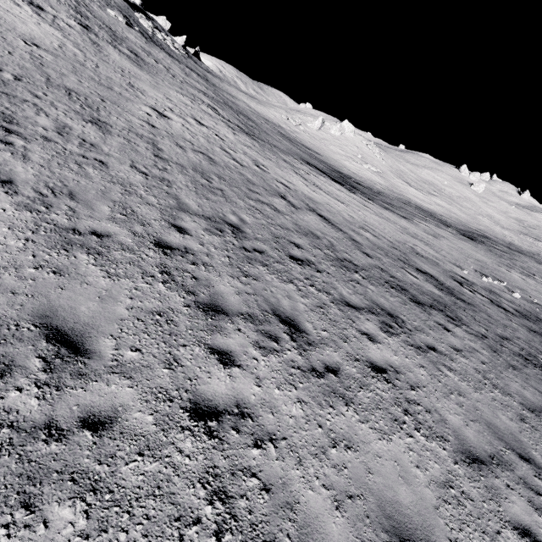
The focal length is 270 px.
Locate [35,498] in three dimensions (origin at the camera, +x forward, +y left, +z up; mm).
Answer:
(2648, 2297, -2222)

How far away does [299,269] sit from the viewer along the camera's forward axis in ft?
27.7

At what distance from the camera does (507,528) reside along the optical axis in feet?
14.4

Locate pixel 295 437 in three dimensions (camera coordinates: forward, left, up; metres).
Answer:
(4.17, -0.38, -2.56)

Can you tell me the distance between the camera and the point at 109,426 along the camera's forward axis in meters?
3.34

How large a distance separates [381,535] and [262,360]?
113 inches

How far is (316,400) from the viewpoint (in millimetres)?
4855

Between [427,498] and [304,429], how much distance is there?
7.12ft

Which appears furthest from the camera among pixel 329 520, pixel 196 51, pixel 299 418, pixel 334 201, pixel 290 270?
pixel 196 51

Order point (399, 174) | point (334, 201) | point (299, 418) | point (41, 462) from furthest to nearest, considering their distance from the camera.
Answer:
point (399, 174) → point (334, 201) → point (299, 418) → point (41, 462)

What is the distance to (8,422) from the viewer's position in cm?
300

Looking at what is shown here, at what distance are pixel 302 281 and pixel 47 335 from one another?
19.2 feet

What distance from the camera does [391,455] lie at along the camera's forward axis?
15.1ft

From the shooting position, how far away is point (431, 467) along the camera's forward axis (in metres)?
4.71

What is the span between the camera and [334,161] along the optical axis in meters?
42.3

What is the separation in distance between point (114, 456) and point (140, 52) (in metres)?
35.6

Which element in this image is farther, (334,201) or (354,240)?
(334,201)

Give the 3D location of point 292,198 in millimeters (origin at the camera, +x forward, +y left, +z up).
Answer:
(14188, -1131, 3791)

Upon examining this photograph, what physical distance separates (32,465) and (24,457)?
0.41ft

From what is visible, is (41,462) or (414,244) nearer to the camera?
(41,462)

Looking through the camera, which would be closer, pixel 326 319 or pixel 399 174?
pixel 326 319

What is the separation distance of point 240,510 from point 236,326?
2.89m

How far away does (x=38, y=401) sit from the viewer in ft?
10.7
